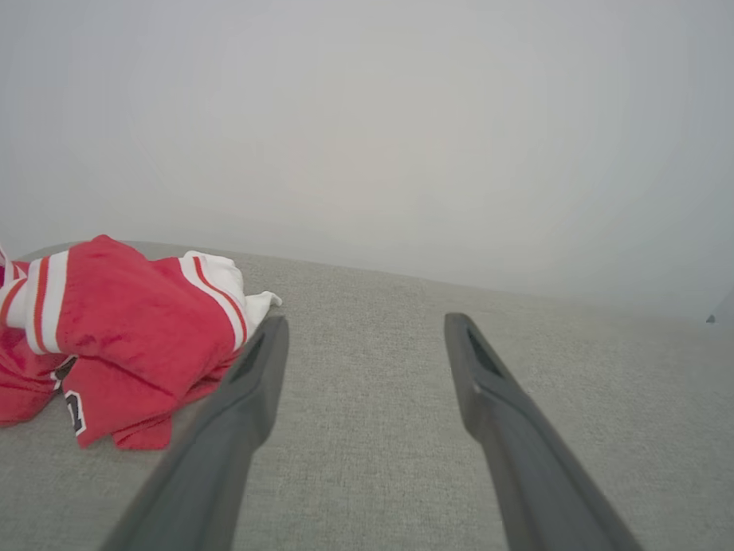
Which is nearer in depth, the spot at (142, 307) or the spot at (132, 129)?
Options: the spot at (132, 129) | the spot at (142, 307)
the spot at (142, 307)
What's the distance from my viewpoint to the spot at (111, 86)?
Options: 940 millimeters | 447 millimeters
447 millimeters
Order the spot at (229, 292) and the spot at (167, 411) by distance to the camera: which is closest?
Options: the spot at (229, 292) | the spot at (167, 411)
the spot at (167, 411)
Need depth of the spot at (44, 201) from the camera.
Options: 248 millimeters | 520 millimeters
520 millimeters
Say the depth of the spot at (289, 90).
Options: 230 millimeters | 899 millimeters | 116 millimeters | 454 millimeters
454 millimeters
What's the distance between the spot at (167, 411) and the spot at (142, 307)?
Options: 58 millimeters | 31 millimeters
58 millimeters
